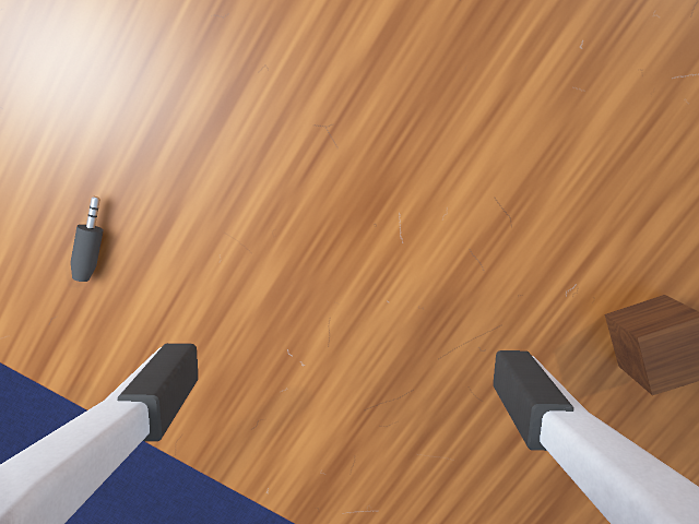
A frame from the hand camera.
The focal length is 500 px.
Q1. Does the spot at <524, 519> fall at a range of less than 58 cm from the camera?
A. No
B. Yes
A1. B

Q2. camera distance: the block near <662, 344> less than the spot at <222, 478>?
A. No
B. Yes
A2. B

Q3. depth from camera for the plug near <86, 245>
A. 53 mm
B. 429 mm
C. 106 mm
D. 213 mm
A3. D

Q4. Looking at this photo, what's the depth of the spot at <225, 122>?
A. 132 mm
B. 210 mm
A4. B

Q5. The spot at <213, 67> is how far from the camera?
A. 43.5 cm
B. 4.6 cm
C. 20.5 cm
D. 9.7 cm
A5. C

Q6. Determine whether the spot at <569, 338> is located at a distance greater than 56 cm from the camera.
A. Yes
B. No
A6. B

